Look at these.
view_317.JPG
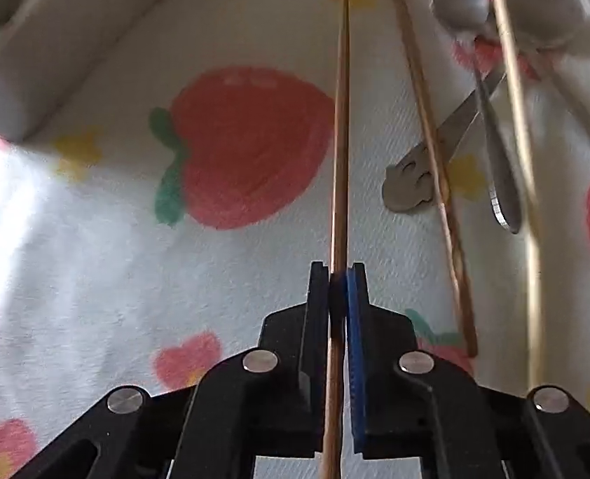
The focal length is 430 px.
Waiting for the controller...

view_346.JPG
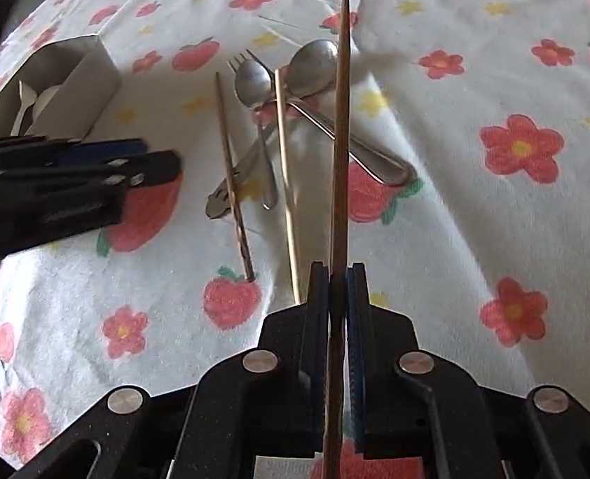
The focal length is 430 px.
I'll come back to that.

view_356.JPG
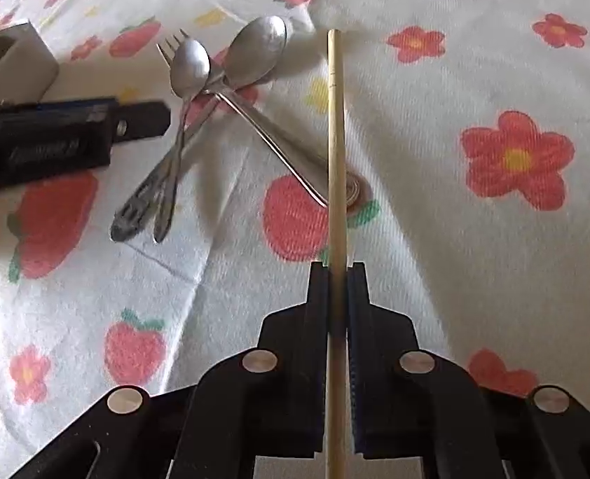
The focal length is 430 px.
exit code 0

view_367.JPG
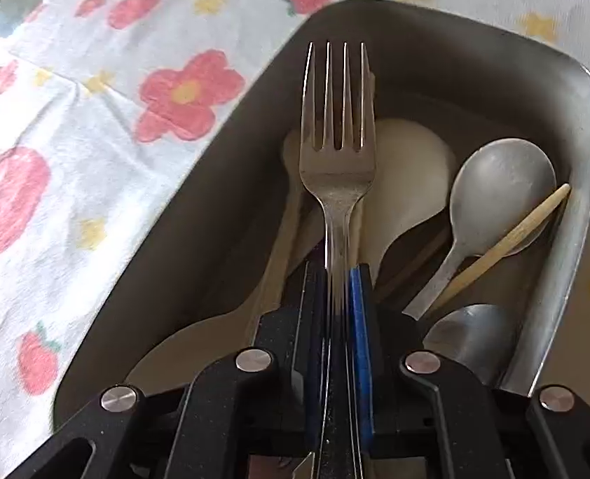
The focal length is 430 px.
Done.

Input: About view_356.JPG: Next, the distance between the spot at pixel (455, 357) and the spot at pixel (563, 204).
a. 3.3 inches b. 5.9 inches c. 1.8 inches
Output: a
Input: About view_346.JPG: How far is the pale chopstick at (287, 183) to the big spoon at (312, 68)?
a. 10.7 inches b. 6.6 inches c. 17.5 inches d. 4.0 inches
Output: d
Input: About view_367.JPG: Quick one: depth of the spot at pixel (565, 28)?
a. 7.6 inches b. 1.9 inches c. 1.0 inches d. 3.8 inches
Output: a
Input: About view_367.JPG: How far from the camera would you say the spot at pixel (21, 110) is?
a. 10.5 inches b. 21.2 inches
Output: a
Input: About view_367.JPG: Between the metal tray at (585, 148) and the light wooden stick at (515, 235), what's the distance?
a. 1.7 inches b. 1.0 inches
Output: a
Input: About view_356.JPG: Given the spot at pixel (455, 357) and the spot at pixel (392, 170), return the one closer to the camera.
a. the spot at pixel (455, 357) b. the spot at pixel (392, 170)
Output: a
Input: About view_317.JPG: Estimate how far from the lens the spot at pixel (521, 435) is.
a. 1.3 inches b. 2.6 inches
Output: b
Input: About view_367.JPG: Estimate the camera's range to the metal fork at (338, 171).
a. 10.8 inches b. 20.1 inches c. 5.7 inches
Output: c
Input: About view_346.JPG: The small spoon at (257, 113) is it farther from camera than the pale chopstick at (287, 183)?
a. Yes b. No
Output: a
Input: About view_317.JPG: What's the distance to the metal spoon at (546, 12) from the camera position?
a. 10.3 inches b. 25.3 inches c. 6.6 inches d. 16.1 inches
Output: c
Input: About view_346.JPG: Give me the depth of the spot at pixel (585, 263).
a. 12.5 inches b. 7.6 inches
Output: b
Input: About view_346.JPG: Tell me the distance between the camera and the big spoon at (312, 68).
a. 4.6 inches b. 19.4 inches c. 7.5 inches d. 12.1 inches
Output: d
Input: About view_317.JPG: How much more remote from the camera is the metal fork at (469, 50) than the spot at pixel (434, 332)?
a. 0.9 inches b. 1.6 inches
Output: b
